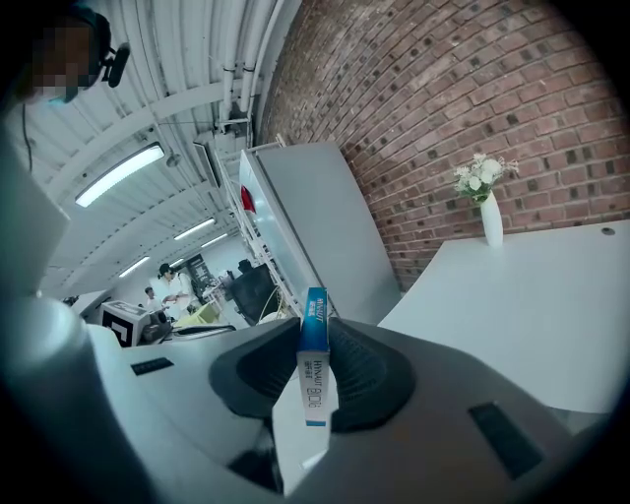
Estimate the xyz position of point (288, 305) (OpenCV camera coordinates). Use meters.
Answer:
(-0.240, 0.519, 1.311)

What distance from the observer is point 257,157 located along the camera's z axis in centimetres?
58.8

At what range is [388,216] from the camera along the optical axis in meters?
0.847

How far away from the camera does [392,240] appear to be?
908 millimetres

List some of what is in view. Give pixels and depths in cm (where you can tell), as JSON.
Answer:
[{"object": "box", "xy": [315, 366], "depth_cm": 8.7}, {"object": "white desk", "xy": [513, 314]}]

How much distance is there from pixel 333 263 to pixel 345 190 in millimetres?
411

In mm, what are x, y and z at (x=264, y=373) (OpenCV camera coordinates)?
(-26, 65, 62)

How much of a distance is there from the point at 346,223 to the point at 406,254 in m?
0.451

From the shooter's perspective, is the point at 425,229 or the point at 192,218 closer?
the point at 425,229

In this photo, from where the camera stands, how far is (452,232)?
1.858 ft

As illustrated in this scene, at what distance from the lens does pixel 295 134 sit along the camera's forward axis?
1.138 meters

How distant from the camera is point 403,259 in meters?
0.897

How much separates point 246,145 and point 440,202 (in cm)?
236.9

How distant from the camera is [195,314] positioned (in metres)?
1.594

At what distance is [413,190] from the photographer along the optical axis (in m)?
0.641

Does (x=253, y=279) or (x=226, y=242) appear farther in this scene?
(x=226, y=242)

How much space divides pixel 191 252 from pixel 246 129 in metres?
3.899

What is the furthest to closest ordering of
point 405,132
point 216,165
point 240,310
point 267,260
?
point 216,165
point 240,310
point 267,260
point 405,132
